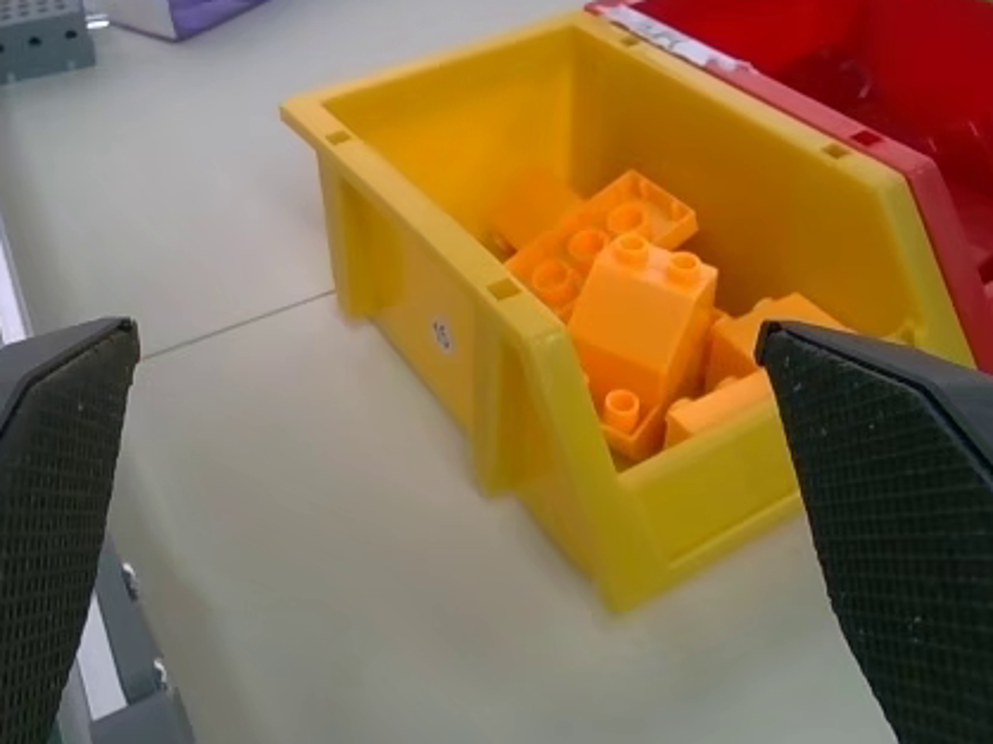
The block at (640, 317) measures 1.4 inches across.
